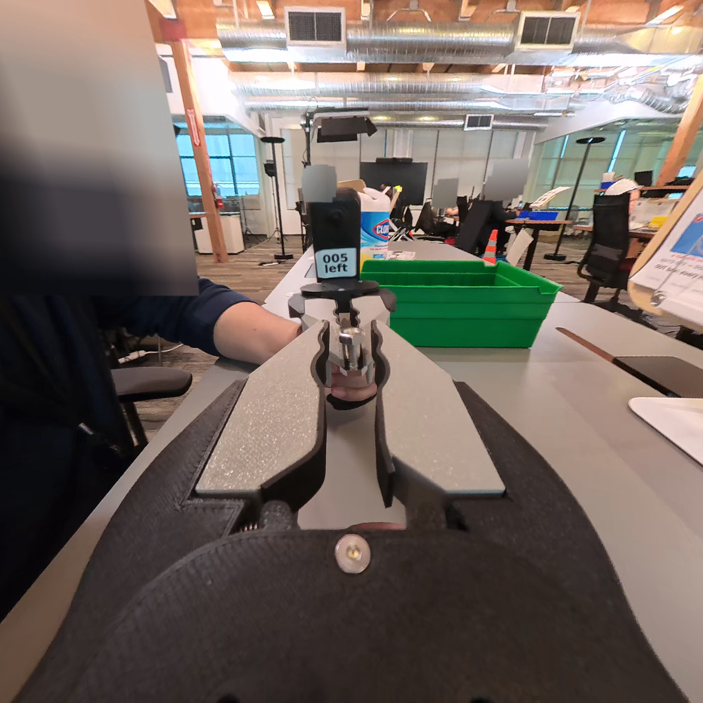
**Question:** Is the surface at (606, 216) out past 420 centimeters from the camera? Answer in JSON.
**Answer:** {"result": false}

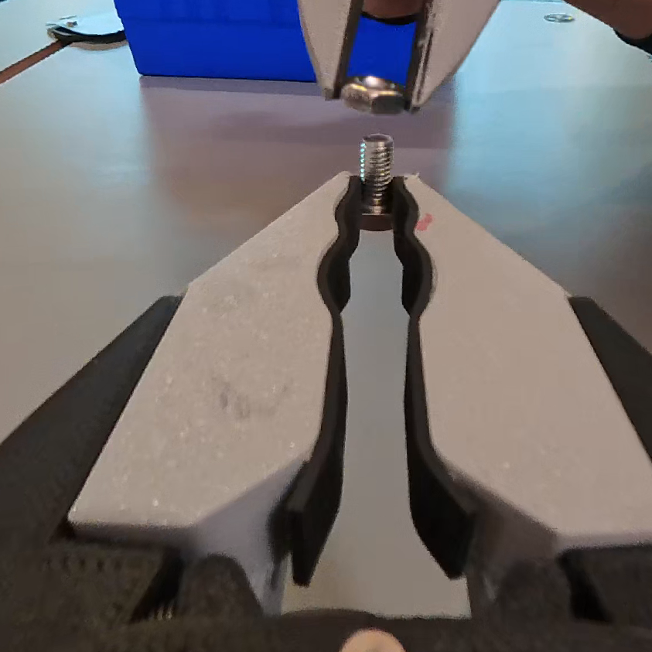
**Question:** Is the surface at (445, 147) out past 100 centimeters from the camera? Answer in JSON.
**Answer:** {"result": false}

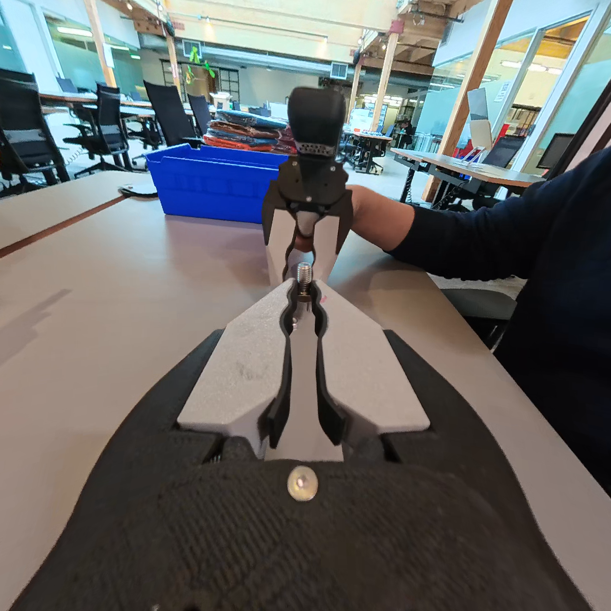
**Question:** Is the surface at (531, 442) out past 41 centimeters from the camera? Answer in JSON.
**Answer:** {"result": false}

